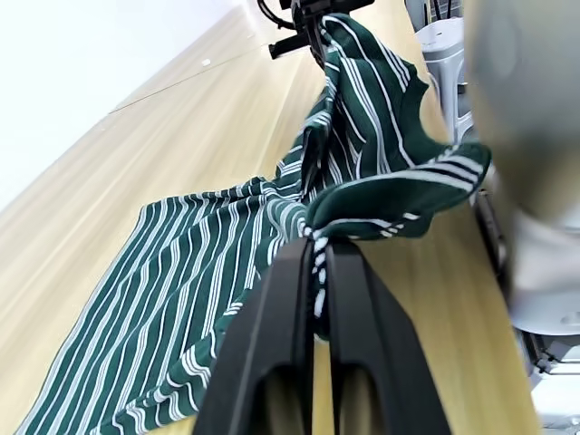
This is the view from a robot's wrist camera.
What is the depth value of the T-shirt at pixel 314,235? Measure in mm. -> The T-shirt at pixel 314,235 is at a depth of 86 millimeters.
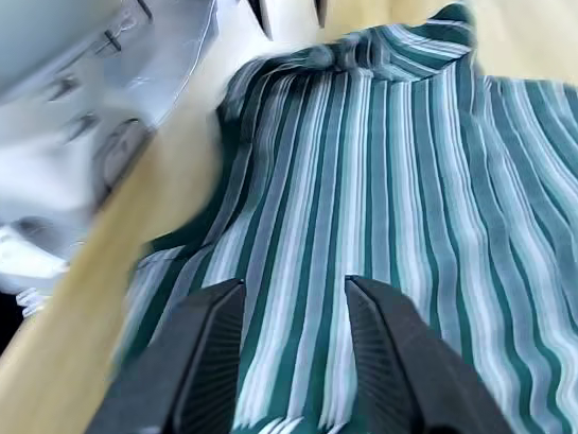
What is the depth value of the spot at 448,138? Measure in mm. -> The spot at 448,138 is at a depth of 254 millimeters.
